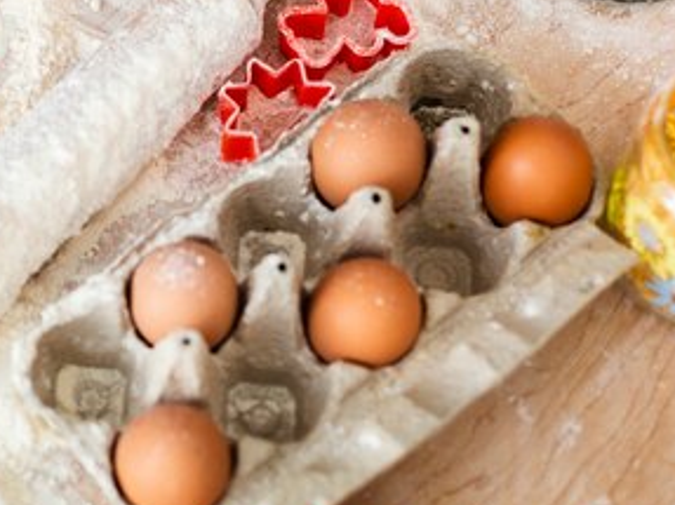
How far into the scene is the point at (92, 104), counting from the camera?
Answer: 94.8 cm.
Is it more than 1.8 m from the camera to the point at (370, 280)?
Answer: No.
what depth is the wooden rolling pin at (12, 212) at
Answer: 92.4 cm.
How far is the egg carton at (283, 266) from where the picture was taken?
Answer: 87.4 cm.
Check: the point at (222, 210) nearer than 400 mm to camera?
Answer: No.
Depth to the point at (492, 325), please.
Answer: 86.2 cm.
